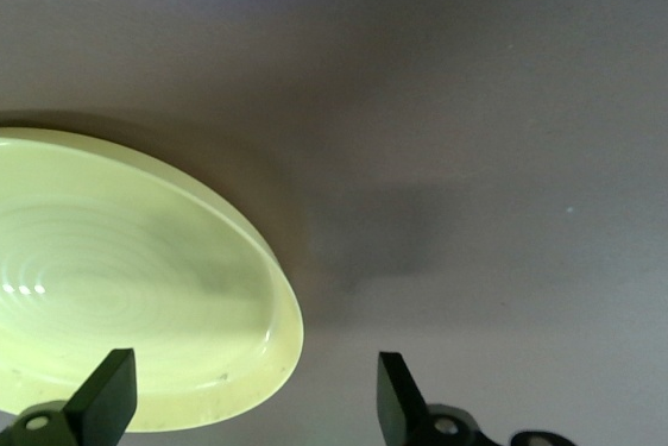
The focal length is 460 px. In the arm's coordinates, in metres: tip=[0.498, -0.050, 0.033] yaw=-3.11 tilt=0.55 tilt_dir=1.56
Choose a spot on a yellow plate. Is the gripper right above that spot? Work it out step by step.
Yellow plate: pixel (62, 249)
Where the gripper would land: (265, 290)
Offset right in the picture: about -0.081 m
Offset up in the picture: about 0.019 m
Picture right, in the arm's axes = (cos(yaw), sin(yaw)) = (cos(-3.11), sin(-3.11)) = (-1.000, -0.032)
Picture up, in the arm's axes = (-sin(yaw), cos(yaw)) = (0.032, -1.000)
Move = offset right * picture right + offset up * picture up = -0.081 * (-1.000, -0.032) + 0.019 * (0.032, -1.000) = (0.082, -0.016) m
New position = tip + move = (0.498, -0.050) + (0.082, -0.016) = (0.580, -0.066) m
Distance to move = sqrt(0.082^2 + (-0.016)^2) = 0.084 m
Lined up (within 0.02 m)? 0.084 >= 0.02, so no
